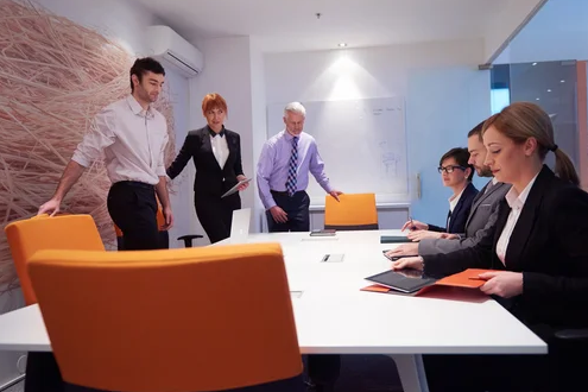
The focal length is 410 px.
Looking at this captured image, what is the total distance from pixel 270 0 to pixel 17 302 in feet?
10.6

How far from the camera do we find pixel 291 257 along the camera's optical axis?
202 centimetres

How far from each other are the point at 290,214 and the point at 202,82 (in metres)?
2.22

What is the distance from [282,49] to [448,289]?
4.82 meters

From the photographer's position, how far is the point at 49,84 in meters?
2.86

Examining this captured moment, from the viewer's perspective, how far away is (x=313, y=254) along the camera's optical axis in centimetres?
207

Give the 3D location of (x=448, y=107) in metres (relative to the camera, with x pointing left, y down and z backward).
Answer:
(-2.04, -1.17, -5.31)

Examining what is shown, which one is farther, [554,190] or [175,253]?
[554,190]

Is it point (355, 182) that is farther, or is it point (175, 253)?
point (355, 182)

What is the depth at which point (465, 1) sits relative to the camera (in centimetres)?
408

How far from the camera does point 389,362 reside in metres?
2.53

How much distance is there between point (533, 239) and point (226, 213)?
8.41ft

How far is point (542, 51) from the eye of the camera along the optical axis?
12.0 ft

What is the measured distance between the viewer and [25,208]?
8.74 feet

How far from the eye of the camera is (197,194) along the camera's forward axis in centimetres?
349

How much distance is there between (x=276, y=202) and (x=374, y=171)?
202 centimetres

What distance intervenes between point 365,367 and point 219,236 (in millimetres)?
1545

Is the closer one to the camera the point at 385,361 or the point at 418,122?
the point at 385,361

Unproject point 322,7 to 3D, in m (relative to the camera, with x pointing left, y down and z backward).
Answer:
(-0.29, -1.92, -4.15)

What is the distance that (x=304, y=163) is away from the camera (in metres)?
4.04

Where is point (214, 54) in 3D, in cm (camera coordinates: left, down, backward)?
(96, -172, -500)

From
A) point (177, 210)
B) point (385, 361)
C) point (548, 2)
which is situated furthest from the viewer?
point (177, 210)

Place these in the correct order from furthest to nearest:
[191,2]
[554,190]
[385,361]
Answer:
[191,2] → [385,361] → [554,190]
